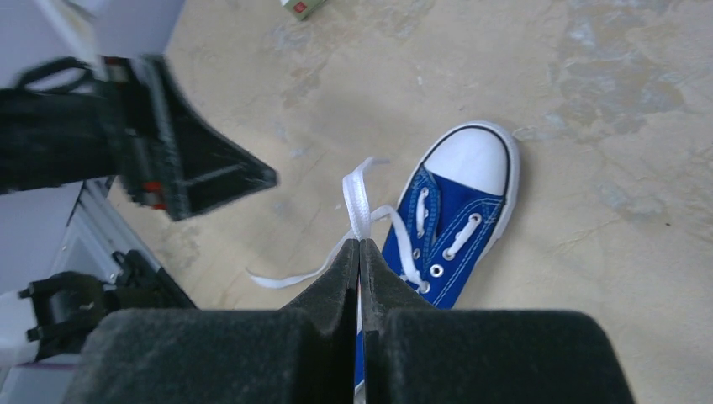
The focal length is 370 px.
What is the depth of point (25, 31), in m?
0.48
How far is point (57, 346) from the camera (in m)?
0.38
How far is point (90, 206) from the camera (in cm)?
62.6
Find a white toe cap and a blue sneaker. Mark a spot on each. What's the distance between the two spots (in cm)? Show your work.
White toe cap: at (467, 160), depth: about 28.6 cm
Blue sneaker: at (456, 202), depth: about 28.6 cm
Offset in the image plane: about 3.4 cm
Depth offset = 28.6 - 28.6 = 0.0 cm
Straight-line distance = sqrt(offset in the image plane^2 + depth offset^2) = sqrt(3.4^2 + 0.0^2) = 3.4 cm
